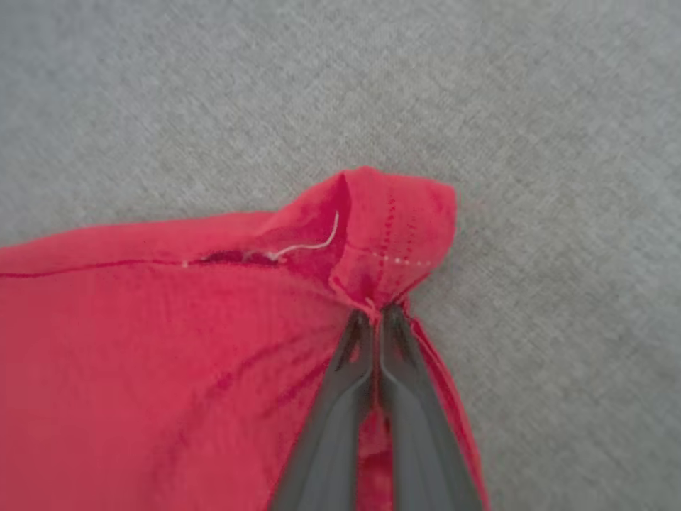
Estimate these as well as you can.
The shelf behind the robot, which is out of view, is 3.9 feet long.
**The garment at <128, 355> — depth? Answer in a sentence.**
Judging by eye, the garment at <128, 355> is 0.106 m from the camera.

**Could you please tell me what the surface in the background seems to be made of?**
It seems to be covered in a grey woven fabric.

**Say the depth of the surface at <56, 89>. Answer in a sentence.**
In this image, the depth of the surface at <56, 89> is roughly 0.115 m.

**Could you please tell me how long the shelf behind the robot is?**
The shelf behind the robot is 3.9 feet long.

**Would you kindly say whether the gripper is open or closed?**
The gripper looks closed, with its tips pinched together.

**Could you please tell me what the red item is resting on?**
On the grey surface.

